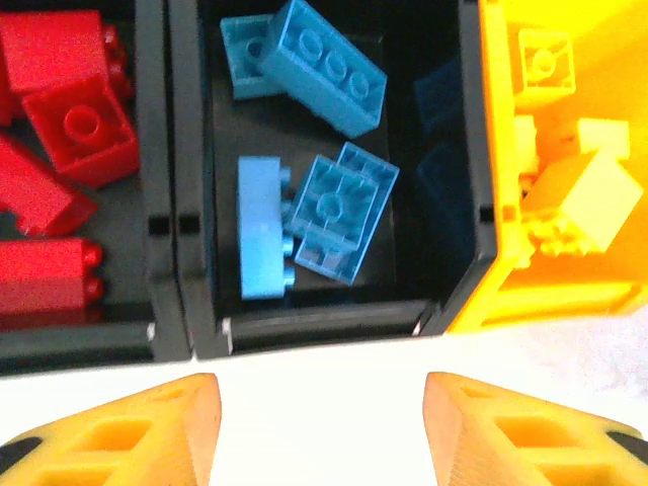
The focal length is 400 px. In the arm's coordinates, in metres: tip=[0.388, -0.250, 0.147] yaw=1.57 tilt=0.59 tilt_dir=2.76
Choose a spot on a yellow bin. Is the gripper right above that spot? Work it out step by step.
Yellow bin: at (567, 300)
Spot straight below the gripper: (272, 341)
Offset right in the picture ≈ 0.157 m
Offset up in the picture ≈ 0.015 m
Picture right, in the arm's axes = (cos(yaw), sin(yaw)) = (cos(1.57), sin(1.57)) = (0.001, 1.000)
Picture up, in the arm's axes = (-sin(yaw), cos(yaw)) = (-1.000, 0.001)
Move = offset right × picture right + offset up × picture up = 0.157 × (0.001, 1.000) + 0.015 × (-1.000, 0.001) = (-0.015, 0.157) m
New position = tip + move = (0.388, -0.250) + (-0.015, 0.157) = (0.373, -0.093) m
Distance to move = √((-0.015)² + 0.157²) = 0.158 m
Lined up (within 0.02 m)? 0.158 ≥ 0.02, so no
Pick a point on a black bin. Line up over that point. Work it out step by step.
Black bin: at (324, 328)
Spot straight below the gripper: (272, 341)
Offset right in the picture ≈ 0.024 m
Offset up in the picture ≈ 0.005 m
Picture right, in the arm's axes = (cos(yaw), sin(yaw)) = (cos(1.57), sin(1.57)) = (0.001, 1.000)
Picture up, in the arm's axes = (-sin(yaw), cos(yaw)) = (-1.000, 0.001)
Move = offset right × picture right + offset up × picture up = 0.024 × (0.001, 1.000) + 0.005 × (-1.000, 0.001) = (-0.005, 0.024) m
New position = tip + move = (0.388, -0.250) + (-0.005, 0.024) = (0.383, -0.226) m
Distance to move = √((-0.005)² + 0.024²) = 0.025 m
Lined up to begin with (within 0.02 m)? 0.025 ≥ 0.02, so no
